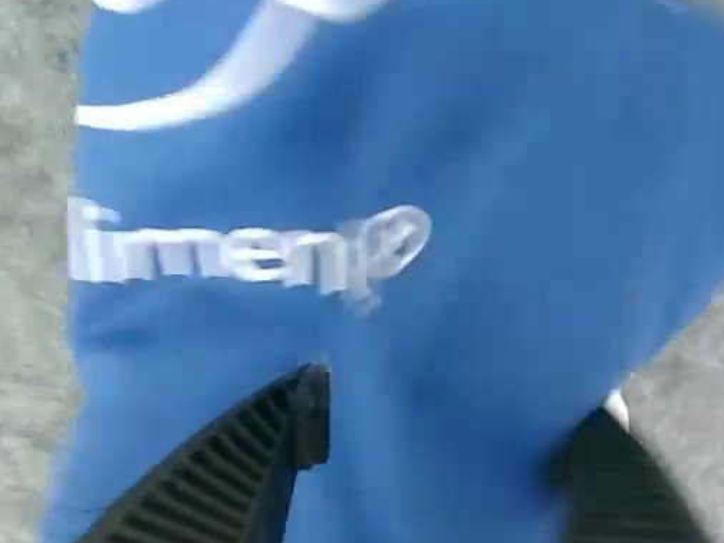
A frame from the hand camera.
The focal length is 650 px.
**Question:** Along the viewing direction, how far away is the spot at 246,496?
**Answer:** 0.096 metres

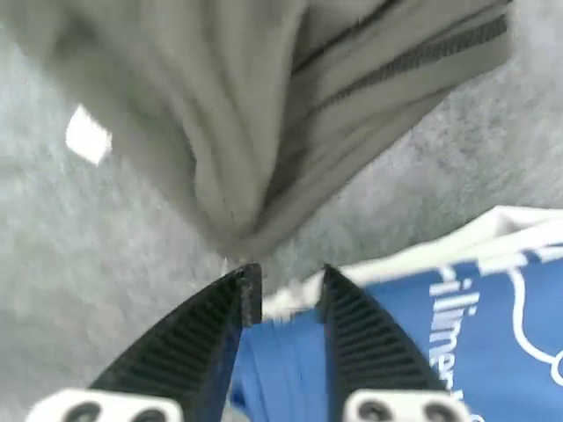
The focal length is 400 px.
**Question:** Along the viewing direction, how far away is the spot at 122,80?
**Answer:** 0.154 metres

